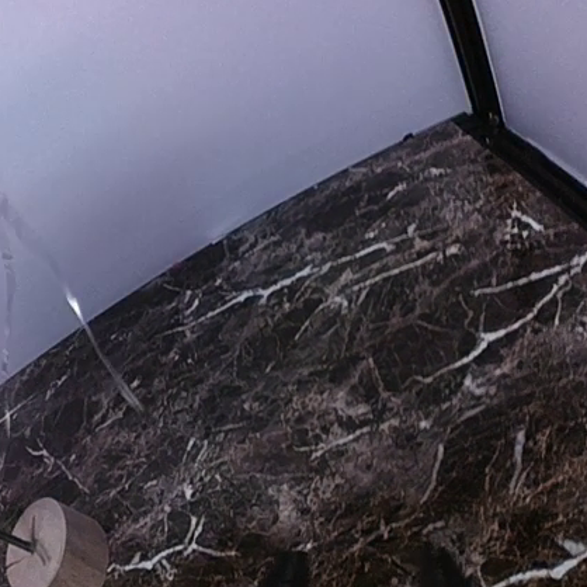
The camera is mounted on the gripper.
In a sideways sweep starting at the far left edge of the camera view, does the gripper line up with the stump before or after its current spot?

before

Were the stump moved across to the gripper's other side, would it appear right of the gripper in the image?

yes

